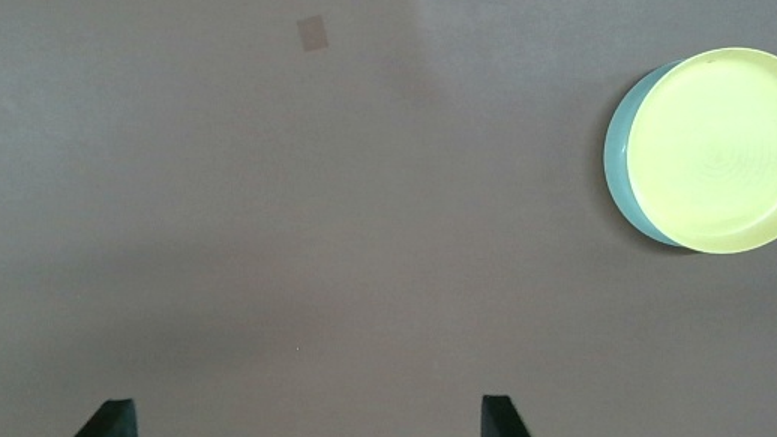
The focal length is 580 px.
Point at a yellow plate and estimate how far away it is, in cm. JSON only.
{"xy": [725, 144], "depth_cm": 54.1}
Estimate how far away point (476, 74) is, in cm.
54.5
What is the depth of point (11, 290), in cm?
56.9
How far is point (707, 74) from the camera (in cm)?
53.2
